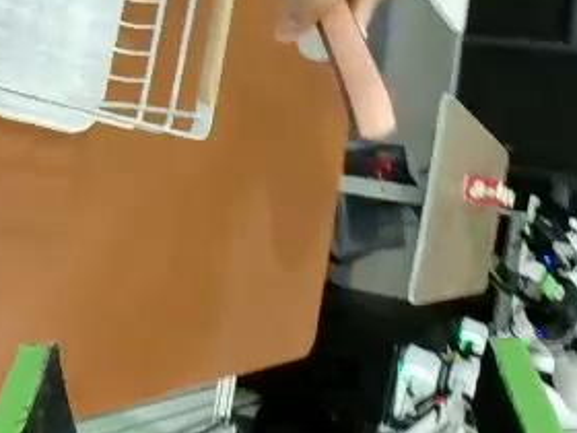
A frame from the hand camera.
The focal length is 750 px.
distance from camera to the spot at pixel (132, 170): 0.725 m.
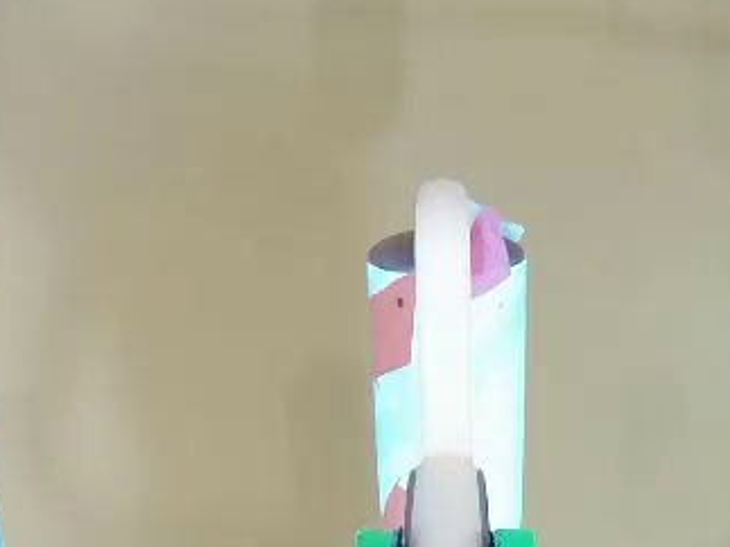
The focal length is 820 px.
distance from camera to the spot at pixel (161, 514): 0.452 m.
